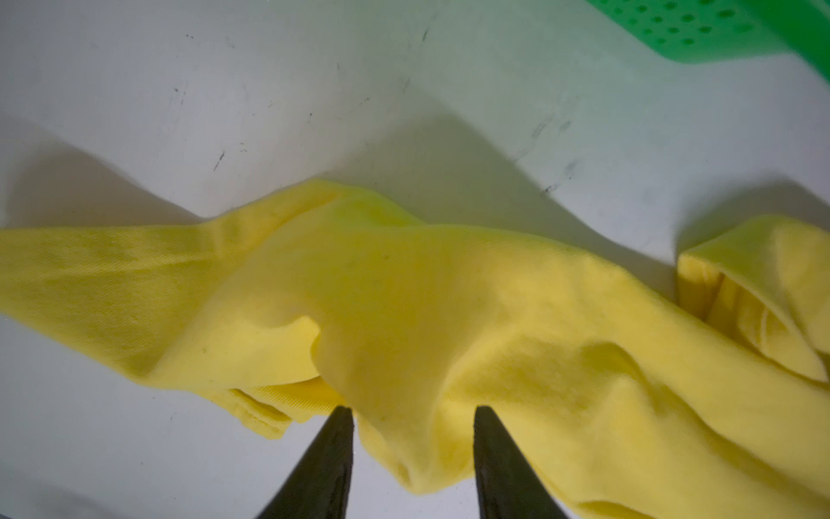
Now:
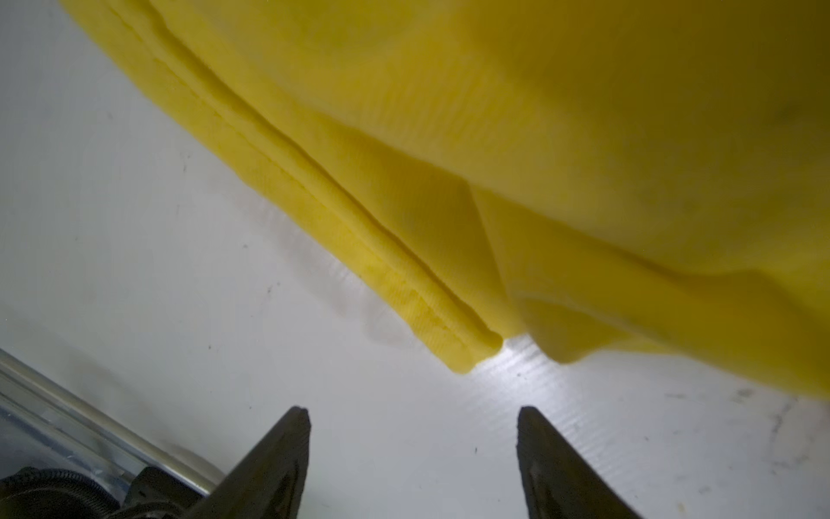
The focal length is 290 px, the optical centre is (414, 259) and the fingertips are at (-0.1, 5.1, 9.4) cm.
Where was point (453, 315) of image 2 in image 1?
[258, 411]
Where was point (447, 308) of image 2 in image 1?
[254, 408]
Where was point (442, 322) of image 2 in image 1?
[253, 415]
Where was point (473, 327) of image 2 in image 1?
[269, 414]
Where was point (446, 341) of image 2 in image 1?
[257, 424]
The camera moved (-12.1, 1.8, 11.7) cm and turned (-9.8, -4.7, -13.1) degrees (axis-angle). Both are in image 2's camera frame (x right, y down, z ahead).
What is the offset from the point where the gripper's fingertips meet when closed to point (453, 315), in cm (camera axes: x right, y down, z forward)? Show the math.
In image 1: (258, 411)
Lens distortion: small
Without the rotation = (258, 411) rotated by (9.8, 4.7, 13.1) degrees = (274, 316)
Parallax in x = 274 − 453 = -179 px
Pixels from centre = 274 − 414 = -140 px
Depth = (focal length × move right − pixels from centre × move ahead) / parallax = (290 × (-12.1) − (-140) × 11.7) / (-179) = (-3509 − (-1638)) / (-179) = -1871 / (-179) = 10.5 cm
Right of the camera = (x − centre x) × depth / focal length = (453 − 414) × 10.5 / 290 = 1.4 cm
Down from the camera = (y − centre y) × depth / focal length = (315 − 259) × 10.5 / 290 = 2.0 cm
From the fingertips = (right, down, depth) − fingertips = (1.4, 2.0, 10.5) − (-0.1, 5.1, 9.4) = (1.5, -3.1, 1.1) cm
If I closed now, would that point be between the fingertips? no
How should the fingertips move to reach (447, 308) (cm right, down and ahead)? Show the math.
In image 1: (254, 408)
Lens distortion: small
Without the rotation = (254, 408) rotated by (9.8, 4.7, 13.1) degrees = (271, 313)
Parallax in x = 271 − 447 = -176 px
Pixels from centre = 271 − 414 = -143 px
Depth = (focal length × move right − pixels from centre × move ahead) / parallax = (290 × (-12.1) − (-143) × 11.7) / (-176) = (-3509 − (-1673.1)) / (-176) = -1835.9 / (-176) = 10.4 cm
Right of the camera = (x − centre x) × depth / focal length = (447 − 414) × 10.4 / 290 = 1.2 cm
Down from the camera = (y − centre y) × depth / focal length = (308 − 259) × 10.4 / 290 = 1.8 cm
From the fingertips = (right, down, depth) − fingertips = (1.2, 1.8, 10.4) − (-0.1, 5.1, 9.4) = (1.3, -3.3, 1.0) cm
If I closed now, would that point be between the fingertips? no
